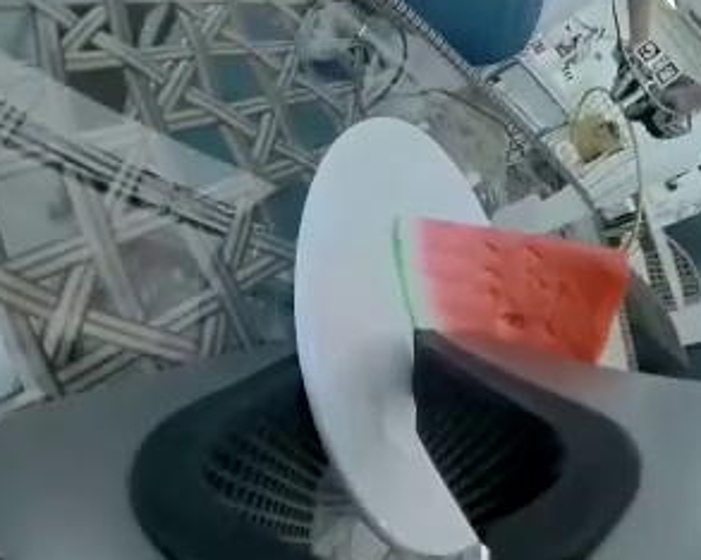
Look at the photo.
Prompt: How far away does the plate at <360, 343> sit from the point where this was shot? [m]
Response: 0.106

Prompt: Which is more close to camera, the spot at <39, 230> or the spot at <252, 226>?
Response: spot at <39, 230>

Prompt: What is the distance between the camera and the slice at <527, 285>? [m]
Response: 0.109

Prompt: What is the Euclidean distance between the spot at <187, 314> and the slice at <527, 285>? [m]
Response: 0.101

